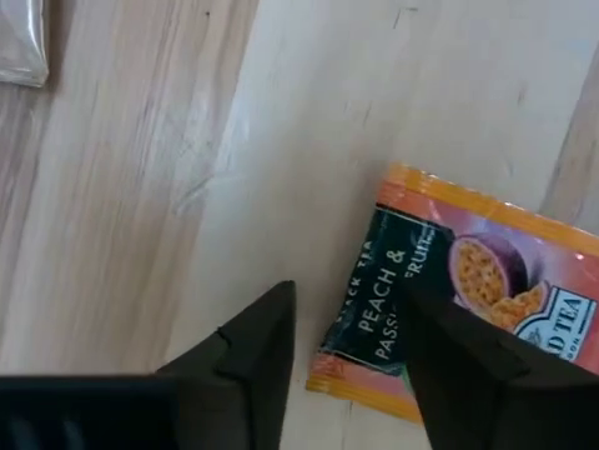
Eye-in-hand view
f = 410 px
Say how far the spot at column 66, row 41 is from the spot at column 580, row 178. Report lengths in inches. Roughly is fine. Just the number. 5
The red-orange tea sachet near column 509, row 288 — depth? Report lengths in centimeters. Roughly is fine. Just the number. 11
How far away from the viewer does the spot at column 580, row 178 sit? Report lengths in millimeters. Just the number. 108
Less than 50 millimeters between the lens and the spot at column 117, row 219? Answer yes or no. no
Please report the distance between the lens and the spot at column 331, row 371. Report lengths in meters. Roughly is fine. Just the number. 0.11
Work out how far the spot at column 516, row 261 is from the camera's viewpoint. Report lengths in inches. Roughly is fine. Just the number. 4
